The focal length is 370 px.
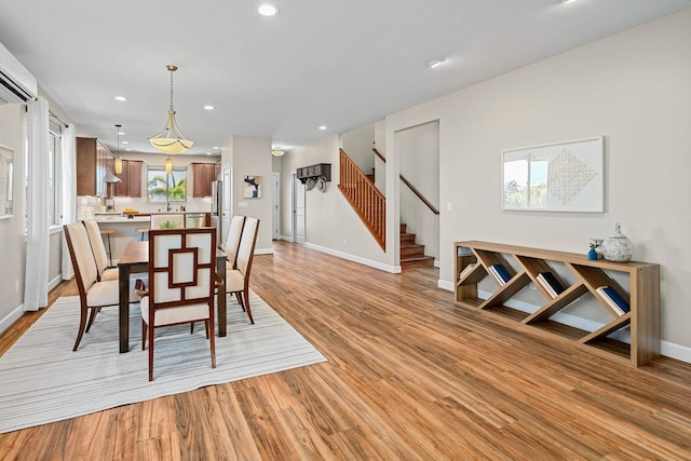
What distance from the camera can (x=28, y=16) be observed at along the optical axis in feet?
9.61

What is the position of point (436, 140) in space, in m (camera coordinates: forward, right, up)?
(6.67, 1.64, 1.62)

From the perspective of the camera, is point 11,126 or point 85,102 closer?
point 11,126

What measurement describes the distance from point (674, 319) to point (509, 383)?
1.59m

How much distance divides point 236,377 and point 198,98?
4141 mm

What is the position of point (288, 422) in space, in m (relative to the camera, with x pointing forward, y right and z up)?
(2.05, -0.31, -1.06)

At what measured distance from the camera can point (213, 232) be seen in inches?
102

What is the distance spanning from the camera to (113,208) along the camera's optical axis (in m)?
9.96

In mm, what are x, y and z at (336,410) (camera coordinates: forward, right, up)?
(2158, -54, -1052)

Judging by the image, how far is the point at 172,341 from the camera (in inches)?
126

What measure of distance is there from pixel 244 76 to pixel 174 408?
11.6 feet

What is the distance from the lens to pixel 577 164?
349cm

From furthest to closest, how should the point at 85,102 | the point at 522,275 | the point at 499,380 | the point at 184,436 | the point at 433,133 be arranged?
the point at 433,133, the point at 85,102, the point at 522,275, the point at 499,380, the point at 184,436

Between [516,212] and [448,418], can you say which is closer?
[448,418]

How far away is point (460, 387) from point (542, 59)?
3.30 metres

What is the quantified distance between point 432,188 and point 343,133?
240 centimetres

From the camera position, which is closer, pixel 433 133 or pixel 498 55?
pixel 498 55

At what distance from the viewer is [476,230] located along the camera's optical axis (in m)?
4.63

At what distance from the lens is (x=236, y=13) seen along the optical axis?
2.86 m

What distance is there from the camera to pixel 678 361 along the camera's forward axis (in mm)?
2842

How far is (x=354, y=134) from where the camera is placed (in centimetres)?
861

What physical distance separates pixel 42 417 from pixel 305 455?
5.06ft

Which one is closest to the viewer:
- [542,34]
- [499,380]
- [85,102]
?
[499,380]
